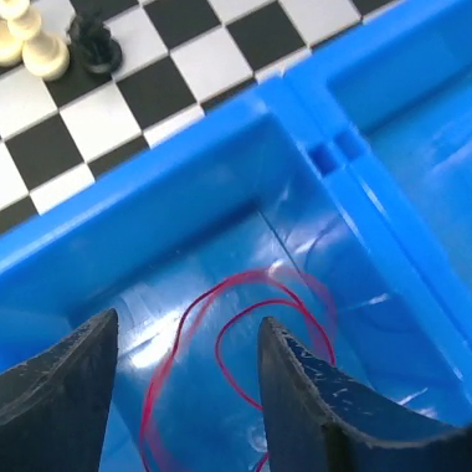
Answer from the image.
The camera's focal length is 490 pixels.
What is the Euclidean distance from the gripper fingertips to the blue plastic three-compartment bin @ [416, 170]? 0.196 meters.
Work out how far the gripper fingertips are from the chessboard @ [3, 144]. 0.187 meters.
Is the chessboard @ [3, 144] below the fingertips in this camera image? No.
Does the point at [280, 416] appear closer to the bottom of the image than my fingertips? Yes.
